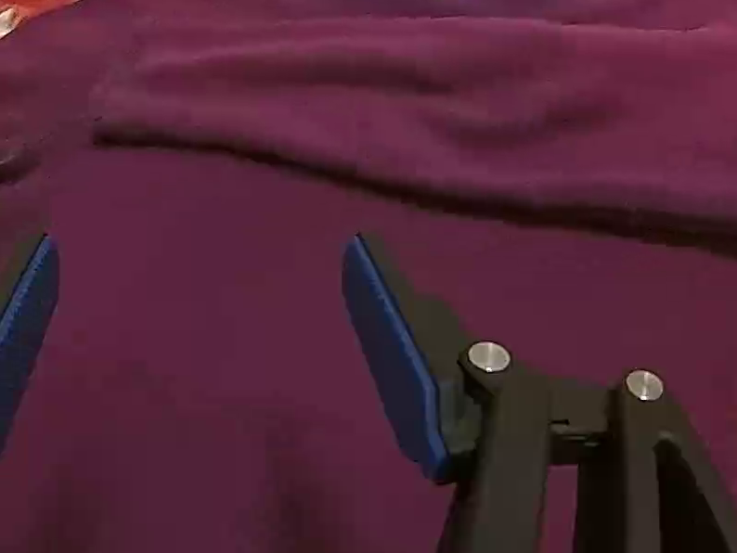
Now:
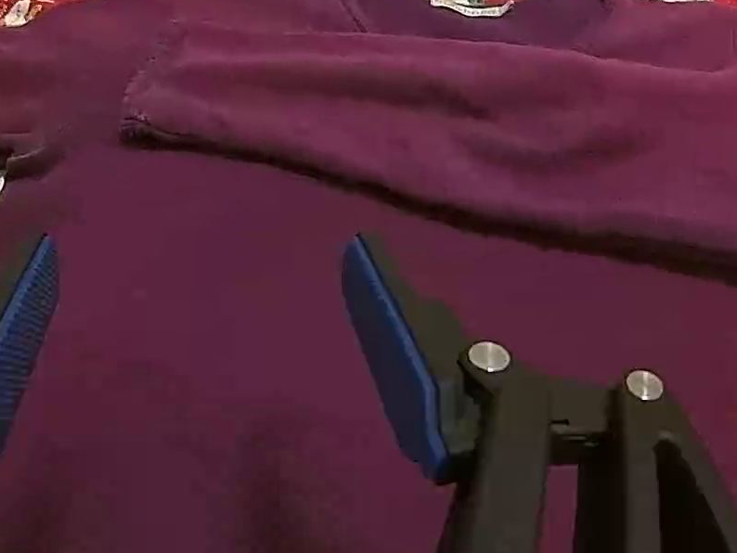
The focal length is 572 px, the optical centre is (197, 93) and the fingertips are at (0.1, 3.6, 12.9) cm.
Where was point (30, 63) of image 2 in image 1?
[12, 73]
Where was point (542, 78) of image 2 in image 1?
[513, 50]
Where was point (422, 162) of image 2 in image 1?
[392, 145]
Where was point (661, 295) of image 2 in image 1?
[645, 270]
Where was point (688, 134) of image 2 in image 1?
[666, 97]
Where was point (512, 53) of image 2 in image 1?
[477, 26]
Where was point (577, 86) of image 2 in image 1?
[549, 56]
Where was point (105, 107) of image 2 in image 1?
[80, 110]
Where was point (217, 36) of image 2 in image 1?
[186, 33]
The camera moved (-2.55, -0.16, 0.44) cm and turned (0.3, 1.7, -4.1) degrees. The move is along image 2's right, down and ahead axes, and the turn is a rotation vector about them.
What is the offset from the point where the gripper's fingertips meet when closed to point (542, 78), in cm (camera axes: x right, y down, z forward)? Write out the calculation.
In image 1: (513, 50)
Lens distortion: too large to triangulate
Depth by eye ≈ 23.9 cm
Right of the camera ≈ 16.6 cm
Down from the camera ≈ -0.7 cm
From the fingertips = (right, down, depth) − fingertips = (16.6, -0.7, 23.9) − (0.1, 3.6, 12.9) = (16.5, -4.3, 11.0) cm
Between the fingers? no
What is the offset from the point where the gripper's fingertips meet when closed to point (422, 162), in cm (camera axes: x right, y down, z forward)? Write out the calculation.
In image 1: (392, 145)
Lens distortion: too large to triangulate
Depth by eye ≈ 24.3 cm
Right of the camera ≈ 10.2 cm
Down from the camera ≈ 3.1 cm
From the fingertips = (right, down, depth) − fingertips = (10.2, 3.1, 24.3) − (0.1, 3.6, 12.9) = (10.1, -0.5, 11.4) cm
Between the fingers? no
